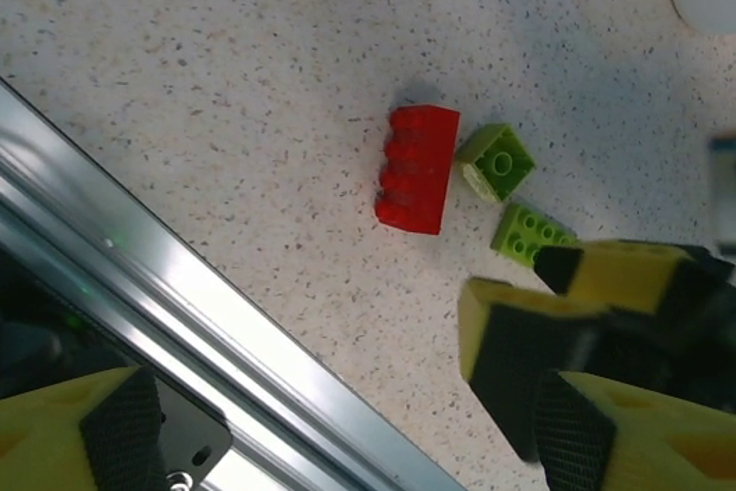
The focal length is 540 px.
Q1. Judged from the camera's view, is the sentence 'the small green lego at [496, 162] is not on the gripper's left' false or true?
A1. true

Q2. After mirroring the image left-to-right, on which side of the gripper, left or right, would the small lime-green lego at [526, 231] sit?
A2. left

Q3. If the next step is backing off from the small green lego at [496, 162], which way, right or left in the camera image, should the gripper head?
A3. left

